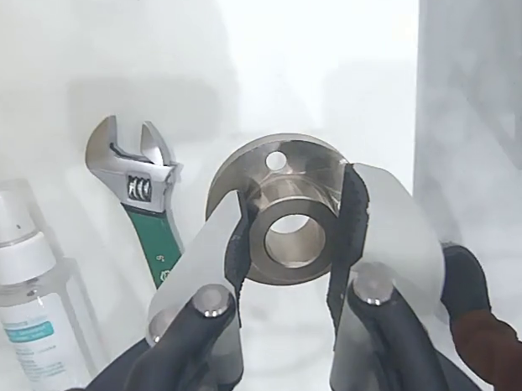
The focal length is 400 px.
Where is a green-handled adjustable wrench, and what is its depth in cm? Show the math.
Pixel: (143, 210)
Opposite edges: (123, 207), (179, 175)
Size in pixels = √((179 - 123)² + (207 - 175)²) = 64 px
Physical size ≈ 3.3 cm
Depth = focal length · physical size / size in pixels = 400 · 3.3 / 64 = 20.6 cm
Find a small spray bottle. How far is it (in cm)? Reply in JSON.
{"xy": [21, 291], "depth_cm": 19.3}
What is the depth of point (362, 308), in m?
0.084
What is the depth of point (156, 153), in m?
0.191
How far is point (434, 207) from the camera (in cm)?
82.0
